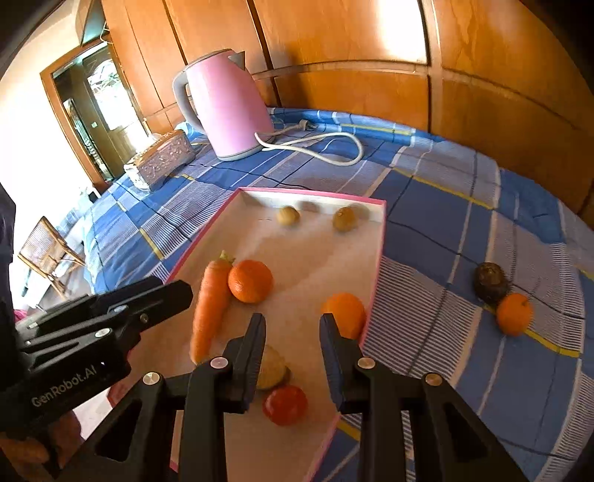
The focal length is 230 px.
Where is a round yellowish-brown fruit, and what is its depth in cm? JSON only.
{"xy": [343, 220], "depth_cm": 23.0}
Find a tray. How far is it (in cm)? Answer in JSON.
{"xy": [314, 261], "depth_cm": 22.5}
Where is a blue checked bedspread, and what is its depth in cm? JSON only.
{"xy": [459, 211], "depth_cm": 23.2}
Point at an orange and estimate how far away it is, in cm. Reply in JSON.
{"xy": [250, 280], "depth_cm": 18.7}
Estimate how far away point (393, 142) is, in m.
0.38
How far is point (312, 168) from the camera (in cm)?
34.7
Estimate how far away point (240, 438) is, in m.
0.13
